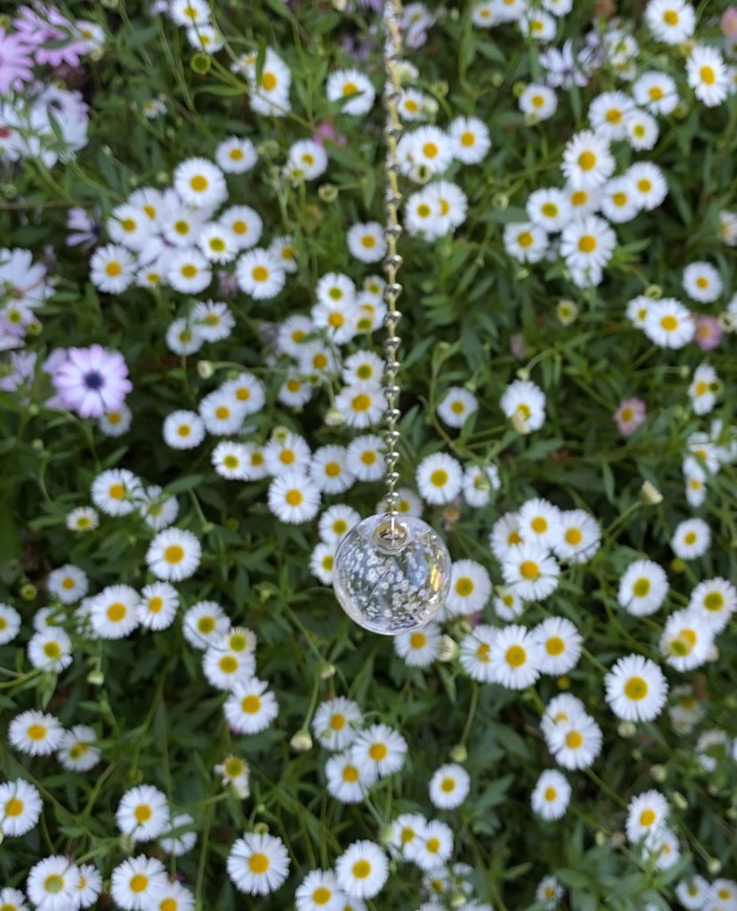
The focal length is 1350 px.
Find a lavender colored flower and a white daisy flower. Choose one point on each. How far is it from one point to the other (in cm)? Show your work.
Lavender colored flower: pixel (91, 381), depth: about 50.3 cm
White daisy flower: pixel (635, 689), depth: about 50.2 cm
Gap in the image plane: about 23.3 cm
Depth gap = 50.3 - 50.2 = 0.1 cm
Distance = sqrt(gap in the image plane^2 + depth gap^2) = sqrt(23.3^2 + 0.1^2) = 23.3 cm
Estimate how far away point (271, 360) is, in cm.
52.6
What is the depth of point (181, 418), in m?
0.514
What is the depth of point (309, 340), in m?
0.515
